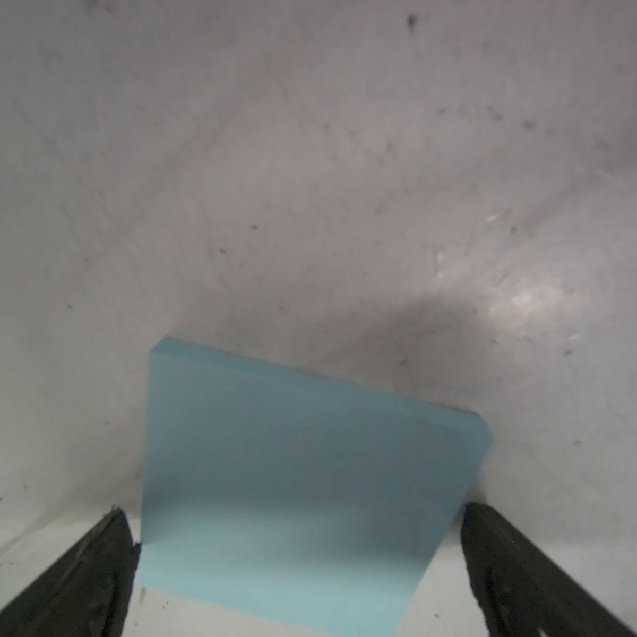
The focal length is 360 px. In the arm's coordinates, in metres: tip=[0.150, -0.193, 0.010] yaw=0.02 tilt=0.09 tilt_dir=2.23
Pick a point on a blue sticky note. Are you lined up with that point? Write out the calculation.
Blue sticky note: pixel (310, 479)
Going straight down, the gripper lands at: (290, 521)
Gap right in the picture ≈ 0.005 m
Gap up in the picture ≈ 0.016 m
Picture right, in the arm's axes = (cos(yaw), sin(yaw)) = (cos(0.02), sin(0.02)) = (1.000, 0.020)
Picture up, in the arm's axes = (-sin(yaw), cos(yaw)) = (-0.020, 1.000)
Move = gap right * picture right + gap up * picture up = 0.005 * (1.000, 0.020) + 0.016 * (-0.020, 1.000) = (0.005, 0.016) m
Target = tip + move = (0.150, -0.193) + (0.005, 0.016) = (0.155, -0.177) m
Length of the move = sqrt(0.005^2 + 0.016^2) = 0.017 m
Lined up (within 0.02 m)? 0.017 < 0.02, so yes
